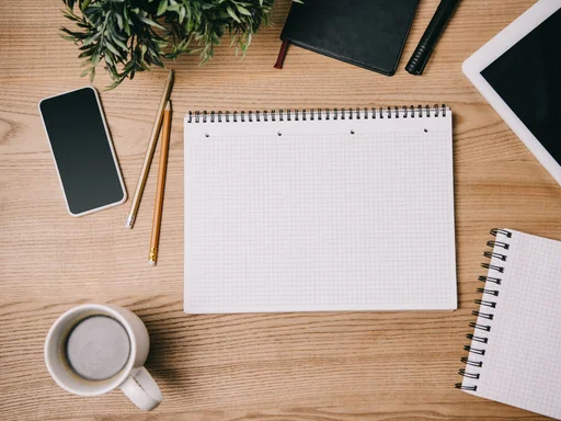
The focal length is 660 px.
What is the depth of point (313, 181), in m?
0.735
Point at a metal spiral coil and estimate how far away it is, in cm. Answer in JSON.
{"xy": [319, 113], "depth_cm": 73.6}
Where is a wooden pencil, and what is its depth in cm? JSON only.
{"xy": [161, 183], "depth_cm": 73.5}
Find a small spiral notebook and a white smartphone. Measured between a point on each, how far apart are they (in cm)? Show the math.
Small spiral notebook: pixel (318, 211), depth ≈ 73.2 cm
White smartphone: pixel (82, 151), depth ≈ 74.1 cm
Gap in the image plane ≈ 27.2 cm
Depth gap = 74.1 - 73.2 = 0.9 cm
Total distance = √(gap in the image plane² + depth gap²) = √(27.2² + 0.9²) = 27.2 cm
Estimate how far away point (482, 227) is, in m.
0.729
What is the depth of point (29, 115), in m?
0.750
